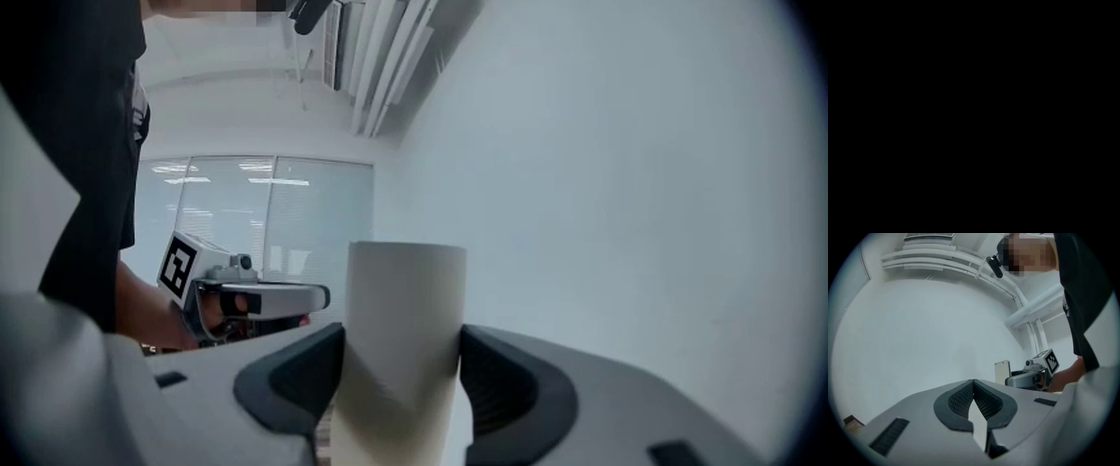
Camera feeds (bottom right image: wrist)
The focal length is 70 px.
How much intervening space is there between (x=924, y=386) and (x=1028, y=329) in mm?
1790

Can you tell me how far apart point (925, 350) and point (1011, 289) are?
2.024 metres

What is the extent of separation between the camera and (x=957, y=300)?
0.937 meters

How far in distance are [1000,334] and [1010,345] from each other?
0.279 metres

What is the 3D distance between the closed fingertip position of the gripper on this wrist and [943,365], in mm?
647

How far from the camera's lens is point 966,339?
2.745ft

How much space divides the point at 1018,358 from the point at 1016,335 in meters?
0.522

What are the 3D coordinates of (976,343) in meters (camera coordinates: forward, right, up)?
(0.886, 0.035, 0.080)

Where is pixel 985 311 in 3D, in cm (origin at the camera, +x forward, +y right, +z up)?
(112.7, 21.9, 67.2)

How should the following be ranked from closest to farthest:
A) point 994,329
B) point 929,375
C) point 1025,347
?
1. point 929,375
2. point 994,329
3. point 1025,347

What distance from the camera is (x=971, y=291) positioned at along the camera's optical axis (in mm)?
1128

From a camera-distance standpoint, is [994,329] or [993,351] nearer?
[993,351]

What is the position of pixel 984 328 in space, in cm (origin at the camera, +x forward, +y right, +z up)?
(100.4, 15.7, 31.3)

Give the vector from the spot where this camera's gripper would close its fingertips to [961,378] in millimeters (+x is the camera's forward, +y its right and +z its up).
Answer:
(591, -141, -264)

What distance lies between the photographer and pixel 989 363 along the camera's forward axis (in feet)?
2.926

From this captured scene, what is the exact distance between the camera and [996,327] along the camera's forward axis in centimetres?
112.8

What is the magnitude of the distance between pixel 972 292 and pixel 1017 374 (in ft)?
5.098

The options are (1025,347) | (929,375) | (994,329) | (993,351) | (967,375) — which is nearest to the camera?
(929,375)

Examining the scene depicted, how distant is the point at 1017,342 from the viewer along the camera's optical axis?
1.306 metres

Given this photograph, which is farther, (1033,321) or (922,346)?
(1033,321)

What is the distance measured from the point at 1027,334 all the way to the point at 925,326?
6.184ft

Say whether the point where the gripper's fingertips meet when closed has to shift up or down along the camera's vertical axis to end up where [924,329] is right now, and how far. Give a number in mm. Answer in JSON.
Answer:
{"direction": "up", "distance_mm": 270}

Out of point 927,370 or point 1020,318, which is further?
point 1020,318

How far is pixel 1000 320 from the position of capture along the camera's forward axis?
123.9 cm

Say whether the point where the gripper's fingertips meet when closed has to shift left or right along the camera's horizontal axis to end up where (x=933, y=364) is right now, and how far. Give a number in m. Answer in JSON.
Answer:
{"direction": "left", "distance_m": 0.413}

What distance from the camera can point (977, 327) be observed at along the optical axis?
954mm

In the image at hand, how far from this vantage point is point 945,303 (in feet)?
2.748
